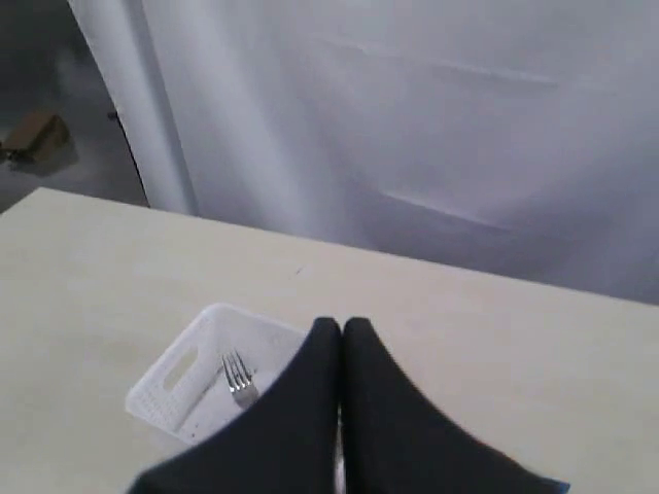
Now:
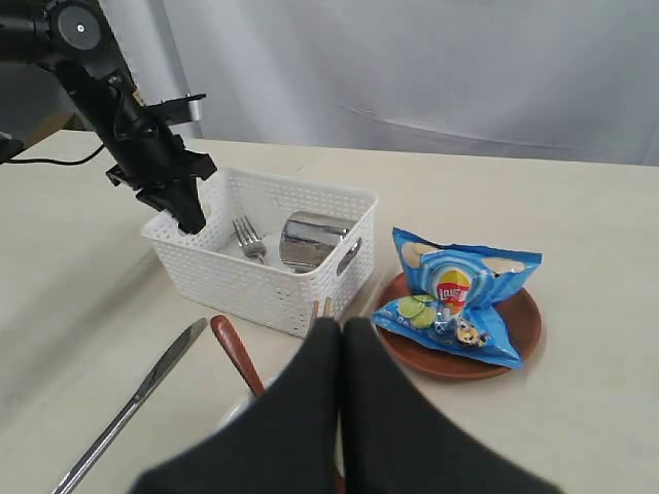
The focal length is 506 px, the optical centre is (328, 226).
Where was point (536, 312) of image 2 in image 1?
out of view
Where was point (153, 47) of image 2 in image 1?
[146, 105]
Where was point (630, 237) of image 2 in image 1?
[650, 410]
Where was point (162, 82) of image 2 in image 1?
[153, 139]
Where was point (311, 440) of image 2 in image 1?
on the gripper
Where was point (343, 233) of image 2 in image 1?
hidden
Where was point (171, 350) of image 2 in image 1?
out of view
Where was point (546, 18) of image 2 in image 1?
[562, 116]
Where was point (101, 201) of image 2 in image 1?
[82, 299]
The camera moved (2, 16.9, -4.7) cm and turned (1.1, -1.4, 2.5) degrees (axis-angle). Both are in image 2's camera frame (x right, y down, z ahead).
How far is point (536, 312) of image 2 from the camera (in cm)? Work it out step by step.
Match in image 1: out of view, so can't triangulate
Estimated depth: about 46.2 cm
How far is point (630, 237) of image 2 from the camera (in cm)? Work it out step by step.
Match in image 1: (650, 410)
Lens distortion: small
With the camera's turn undone = (650, 410) rotated by (-1.1, 1.4, -2.5) degrees = (678, 409)
Parallax in y = 409 - 237 = 172 px
Pixels from centre = 409 - 226 = 183 px
Depth = (focal length * move down - pixels from centre * move ahead) / parallax = (506 * 16.9 - 183 * (-4.7)) / 172 = (8551.4 - (-860.1)) / 172 = 9411.5 / 172 = 54.7 cm
